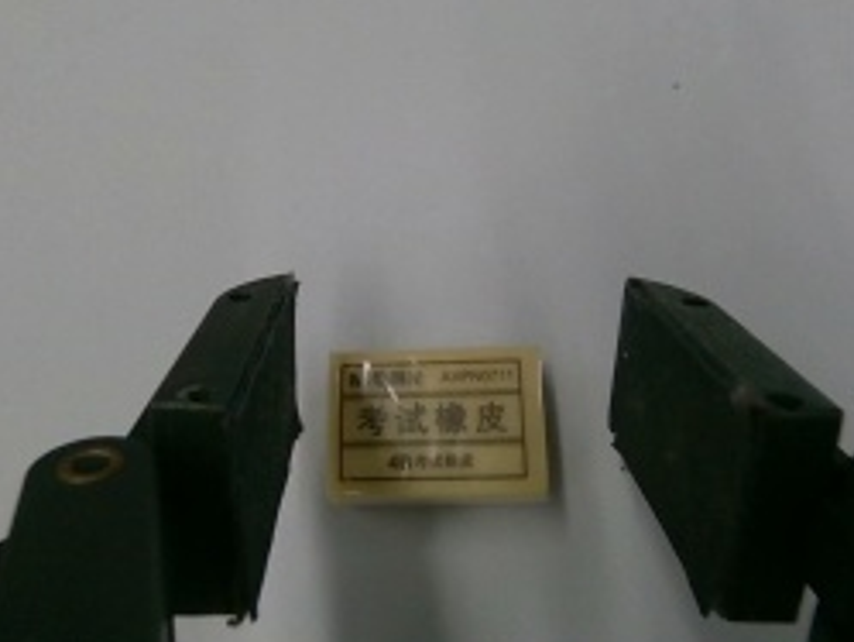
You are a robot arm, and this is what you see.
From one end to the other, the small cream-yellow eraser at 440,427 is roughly 1.2 inches.
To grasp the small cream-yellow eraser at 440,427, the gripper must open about 0.9 inches.
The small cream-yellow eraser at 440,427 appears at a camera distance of 4.3 inches.
